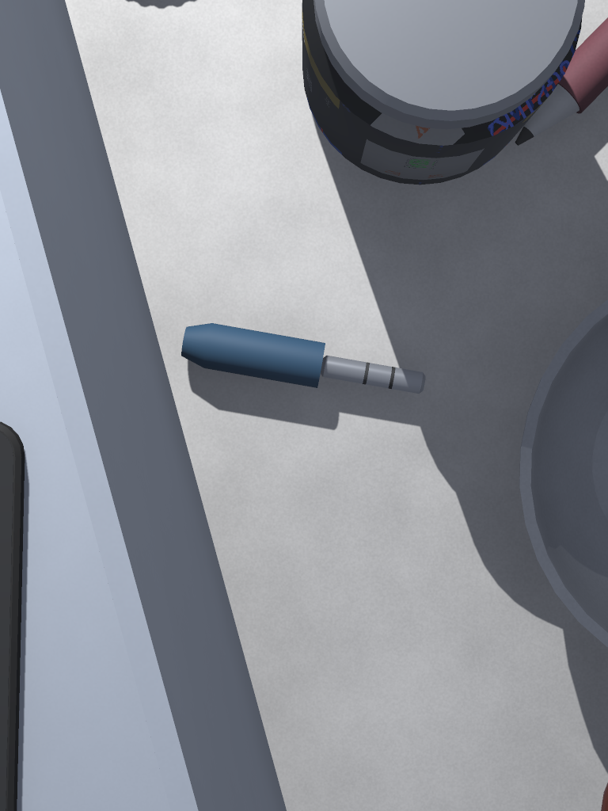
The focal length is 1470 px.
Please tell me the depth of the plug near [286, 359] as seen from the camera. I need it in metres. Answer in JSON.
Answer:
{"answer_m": 0.416}
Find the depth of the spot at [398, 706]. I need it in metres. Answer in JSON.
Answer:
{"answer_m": 0.431}
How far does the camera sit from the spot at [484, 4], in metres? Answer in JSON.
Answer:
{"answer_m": 0.331}
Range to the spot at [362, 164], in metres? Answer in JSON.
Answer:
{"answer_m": 0.412}
